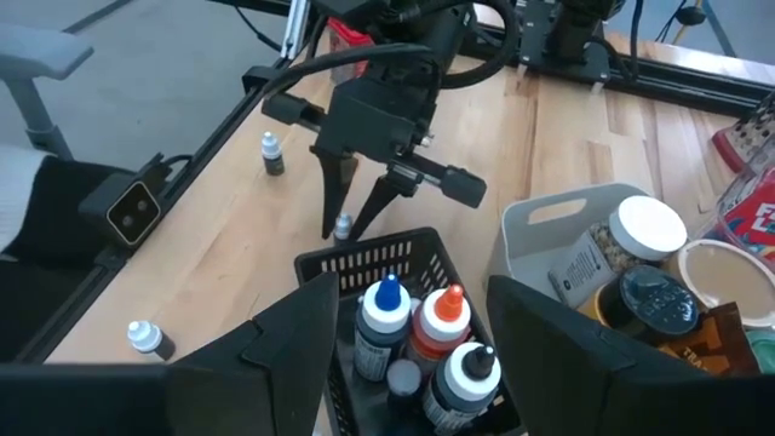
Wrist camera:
Out of the bottle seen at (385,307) and the basket seen at (407,253), the one positioned closer to the gripper's fingertips is the bottle.
Looking at the gripper, you'd find the seasoning packet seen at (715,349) off to the right in this shot.
Pushing the basket seen at (407,253) to the seasoning packet moves it, in depth from the camera, closer
The seasoning packet is the target; the vertical direction the basket seen at (407,253) needs to travel in the image is down.
